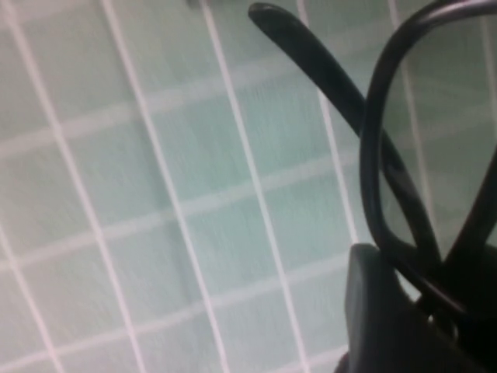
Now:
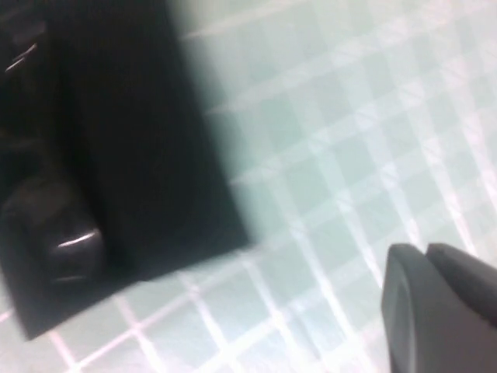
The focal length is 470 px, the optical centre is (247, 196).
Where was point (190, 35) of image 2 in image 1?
out of view
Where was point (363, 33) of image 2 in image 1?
out of view
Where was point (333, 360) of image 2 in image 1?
out of view
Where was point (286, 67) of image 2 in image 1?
out of view
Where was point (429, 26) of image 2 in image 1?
out of view
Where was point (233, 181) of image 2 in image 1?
out of view
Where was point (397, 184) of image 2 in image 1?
out of view
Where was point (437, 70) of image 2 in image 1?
out of view
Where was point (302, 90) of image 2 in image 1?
out of view
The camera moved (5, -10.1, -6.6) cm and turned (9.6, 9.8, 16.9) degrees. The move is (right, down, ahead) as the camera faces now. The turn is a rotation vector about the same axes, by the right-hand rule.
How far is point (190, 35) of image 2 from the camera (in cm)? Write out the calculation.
In image 1: out of view, so can't triangulate
Estimated depth ≈ 31.0 cm
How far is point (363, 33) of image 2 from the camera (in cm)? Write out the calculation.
In image 1: out of view, so can't triangulate
Estimated depth ≈ 34.6 cm
